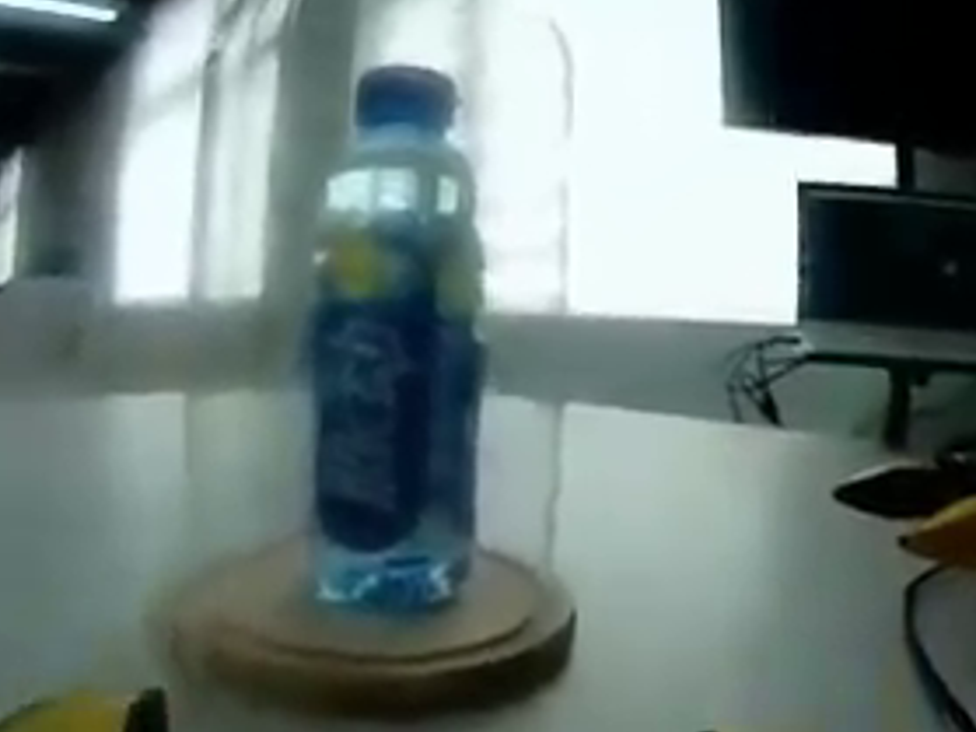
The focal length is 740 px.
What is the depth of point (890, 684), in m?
0.229
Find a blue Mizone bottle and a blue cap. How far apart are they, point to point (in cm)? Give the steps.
Blue Mizone bottle: at (400, 362), depth: about 26.3 cm
Blue cap: at (400, 92), depth: about 27.0 cm
Offset in the image plane: about 10.5 cm
Depth offset = 27.0 - 26.3 = 0.7 cm
Distance = sqrt(offset in the image plane^2 + depth offset^2) = sqrt(10.5^2 + 0.7^2) = 10.5 cm
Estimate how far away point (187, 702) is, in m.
0.216
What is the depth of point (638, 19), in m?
1.626
